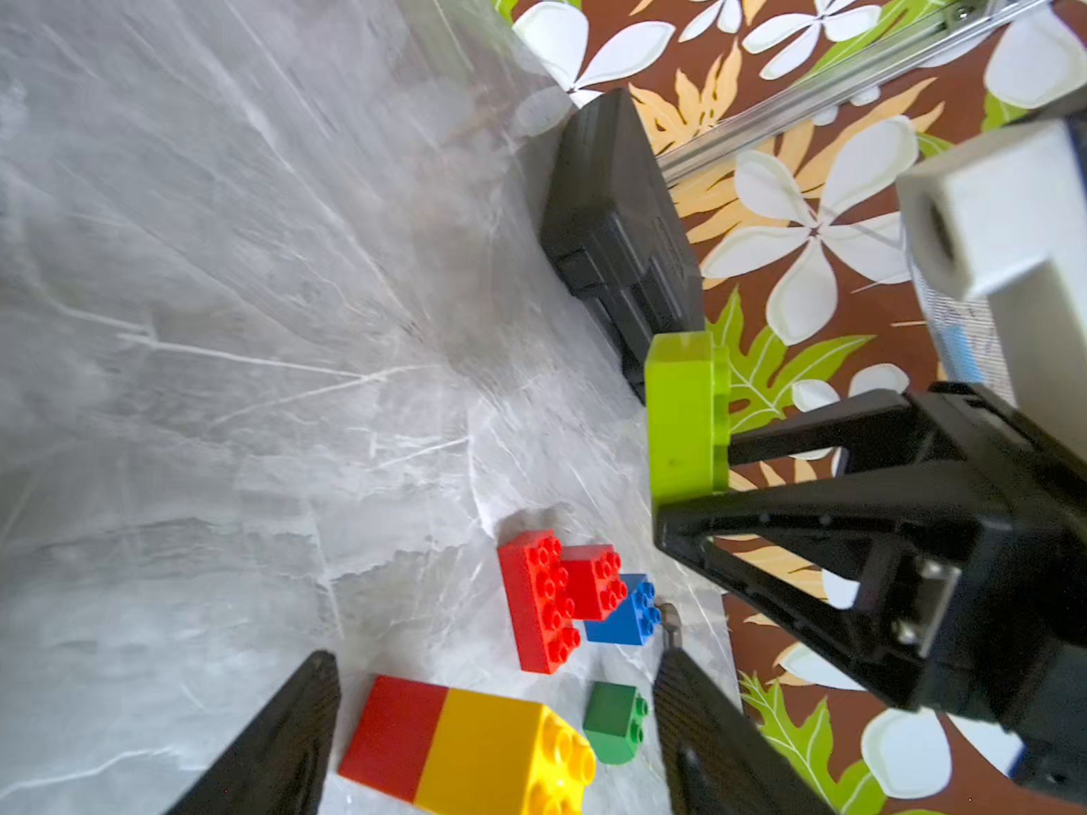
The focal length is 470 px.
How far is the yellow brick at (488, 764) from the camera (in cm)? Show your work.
True size ≈ 5.0 cm
Edge pixels: (429, 754), (590, 782)
Size in the image = sqrt((590 - 429)^2 + (782 - 754)^2) = 163 px
Distance from the camera = focal length * true size / size in the image = 470 * 5.0 / 163 = 14.4 cm
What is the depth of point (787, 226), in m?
0.617
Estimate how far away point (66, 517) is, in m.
0.119
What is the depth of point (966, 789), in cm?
50.4
